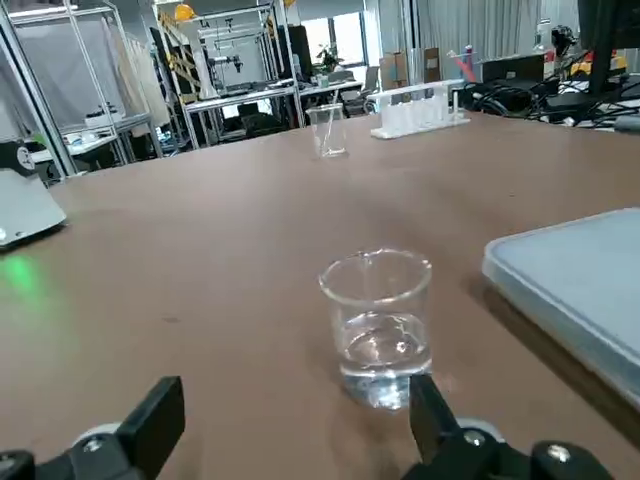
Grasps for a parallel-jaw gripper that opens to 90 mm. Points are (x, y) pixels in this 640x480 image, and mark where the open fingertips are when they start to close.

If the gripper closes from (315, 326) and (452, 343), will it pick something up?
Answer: Yes

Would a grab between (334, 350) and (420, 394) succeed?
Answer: No

